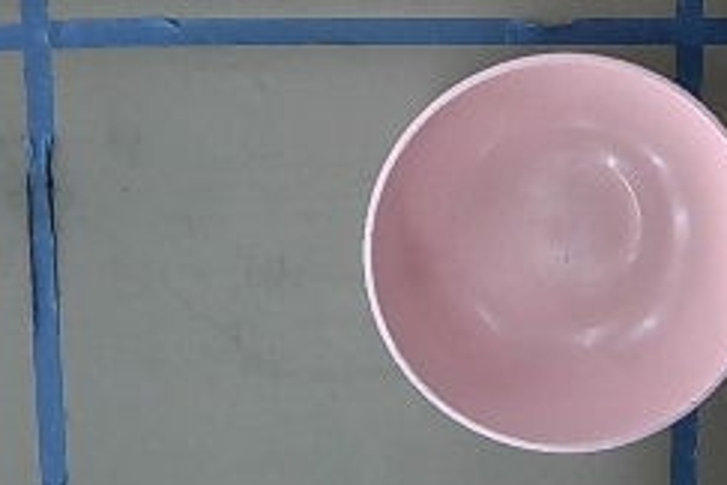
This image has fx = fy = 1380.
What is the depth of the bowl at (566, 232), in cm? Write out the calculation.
Actual size ≈ 13.3 cm
Edge pixels: (565, 55), (565, 450)
Apparent size = 450 - 55 = 395 px
Depth = focal length · actual size / apparent size = 1380 · 13.3 / 395 = 46.5 cm
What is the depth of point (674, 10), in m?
0.504
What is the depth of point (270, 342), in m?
0.522
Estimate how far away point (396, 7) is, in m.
0.506
